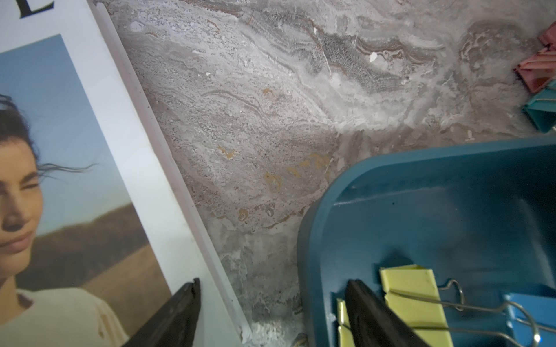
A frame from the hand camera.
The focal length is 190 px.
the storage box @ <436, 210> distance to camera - 16.3 cm
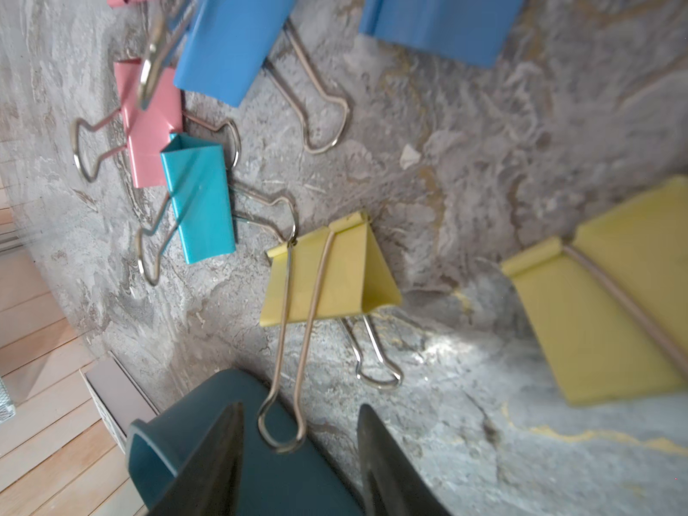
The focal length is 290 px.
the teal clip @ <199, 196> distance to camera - 11.9 cm
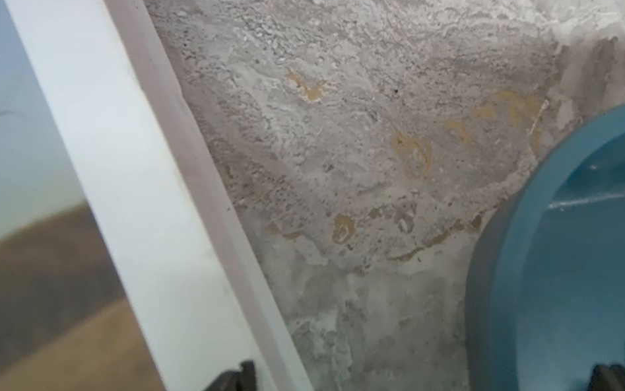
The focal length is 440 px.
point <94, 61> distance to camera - 11.6 cm
